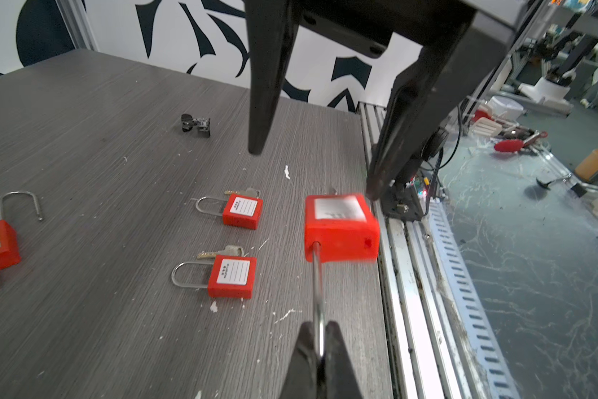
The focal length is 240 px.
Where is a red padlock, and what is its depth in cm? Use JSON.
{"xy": [240, 214], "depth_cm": 31.9}
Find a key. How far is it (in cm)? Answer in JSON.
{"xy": [233, 250], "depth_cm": 30.3}
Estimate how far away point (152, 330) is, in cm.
23.1
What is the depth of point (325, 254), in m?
0.123
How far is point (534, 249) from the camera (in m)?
0.413
